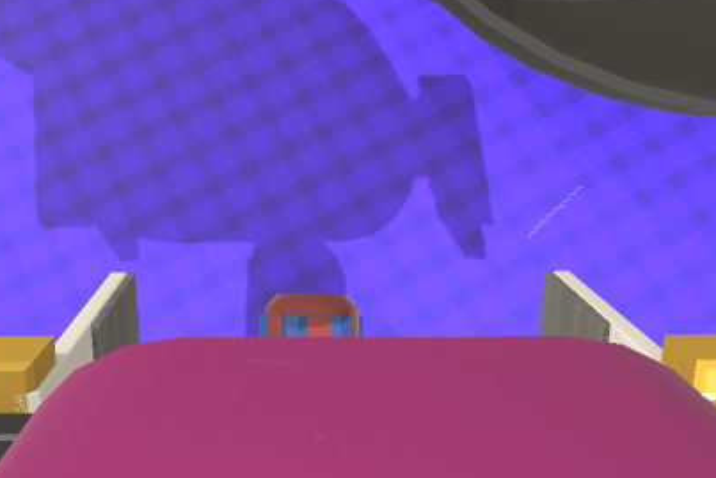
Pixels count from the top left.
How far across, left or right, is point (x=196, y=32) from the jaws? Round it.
Left: 4 cm

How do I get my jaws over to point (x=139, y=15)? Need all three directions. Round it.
Left: 6 cm, up: 7 cm, forward: 7 cm

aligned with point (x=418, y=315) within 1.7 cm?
No

